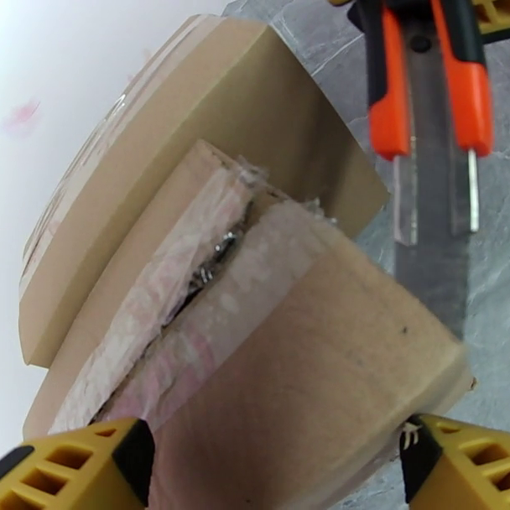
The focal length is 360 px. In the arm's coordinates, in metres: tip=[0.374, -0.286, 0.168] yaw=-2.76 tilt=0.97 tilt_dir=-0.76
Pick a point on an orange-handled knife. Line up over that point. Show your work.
Orange-handled knife: pixel (421, 117)
Spot straight below the gripper: (401, 404)
Gap right in the image ≈ 0.050 m
Gap up in the image ≈ 0.069 m
Image right, in the arm's axes = (cos(yaw), sin(yaw)) = (cos(-2.76), sin(-2.76)) = (-0.928, -0.372)
Image up, in the arm's axes = (-sin(yaw), cos(yaw)) = (0.372, -0.928)
Move = gap right × image right + gap up × image up = 0.050 × (-0.928, -0.372) + 0.069 × (0.372, -0.928) = (-0.021, -0.083) m
Target = tip + move = (0.374, -0.286) + (-0.021, -0.083) = (0.353, -0.369) m
Length of the move = √((-0.021)² + (-0.083)²) = 0.086 m
Already lined up (within 0.02 m)? 0.086 ≥ 0.02, so no
